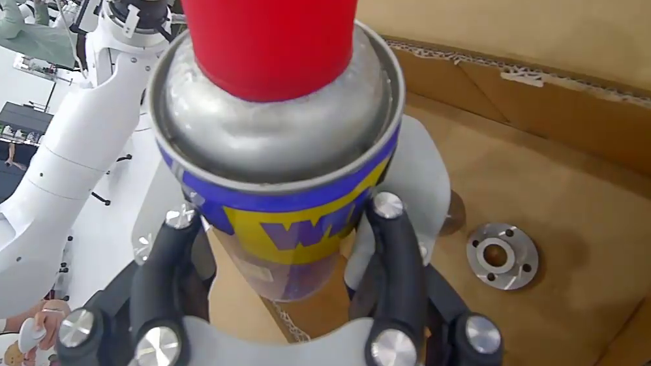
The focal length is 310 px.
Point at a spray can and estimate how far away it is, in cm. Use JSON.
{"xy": [278, 103], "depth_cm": 6.5}
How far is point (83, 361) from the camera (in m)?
0.07
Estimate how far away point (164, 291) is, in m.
0.07
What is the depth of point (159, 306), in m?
0.07
